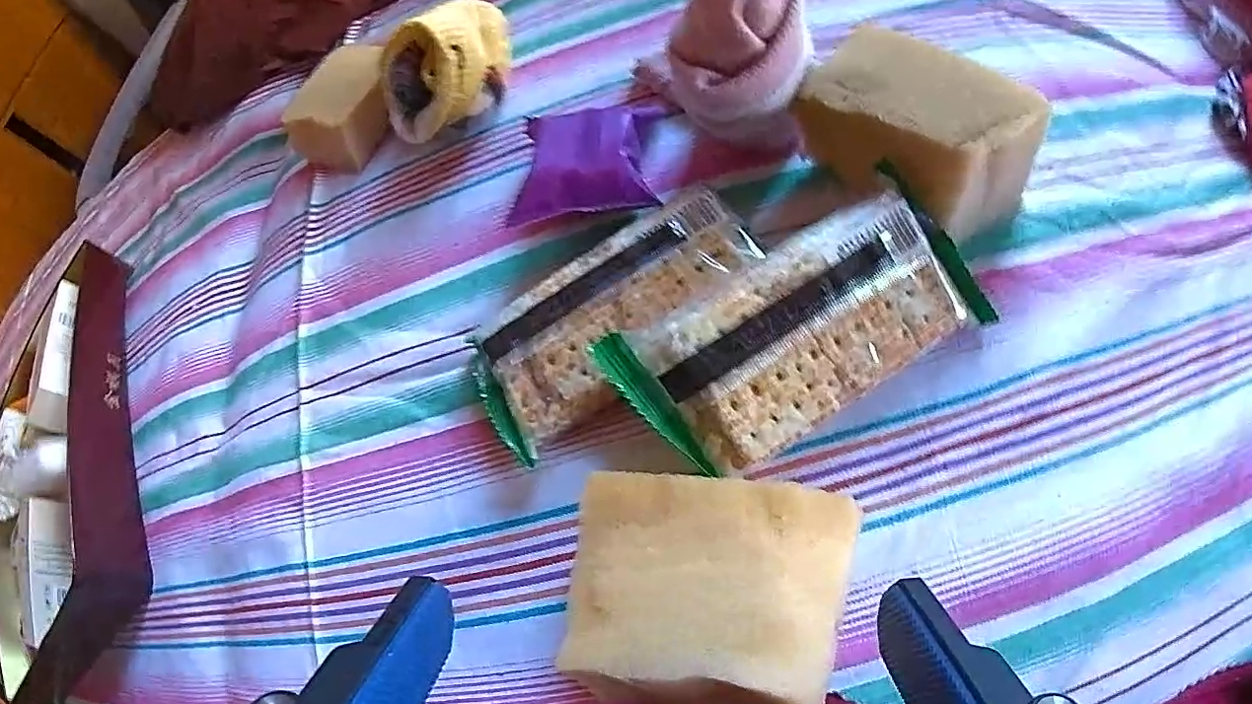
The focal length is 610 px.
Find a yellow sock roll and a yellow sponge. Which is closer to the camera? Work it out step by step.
Yellow sock roll: at (449, 65), depth ≈ 20.3 cm
Yellow sponge: at (706, 593), depth ≈ 13.6 cm
Compare the depths: 13.6 < 20.3
Answer: yellow sponge
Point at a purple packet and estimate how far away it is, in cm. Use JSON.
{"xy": [582, 164], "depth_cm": 19.8}
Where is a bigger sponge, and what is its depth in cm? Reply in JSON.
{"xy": [923, 129], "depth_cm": 14.9}
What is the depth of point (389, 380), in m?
0.222
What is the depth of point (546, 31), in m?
0.260
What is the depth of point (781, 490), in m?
0.148
